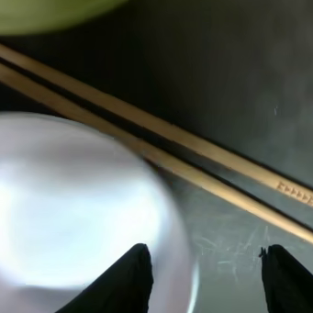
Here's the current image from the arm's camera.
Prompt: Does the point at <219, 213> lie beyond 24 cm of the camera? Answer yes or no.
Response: No

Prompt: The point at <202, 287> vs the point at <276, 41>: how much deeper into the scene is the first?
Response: Approximately 2.8 cm

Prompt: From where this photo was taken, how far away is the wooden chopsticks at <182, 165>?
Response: Approximately 15.1 cm

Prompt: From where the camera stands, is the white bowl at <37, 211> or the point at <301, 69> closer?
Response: The point at <301, 69>

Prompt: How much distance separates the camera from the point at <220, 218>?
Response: Approximately 15.4 cm

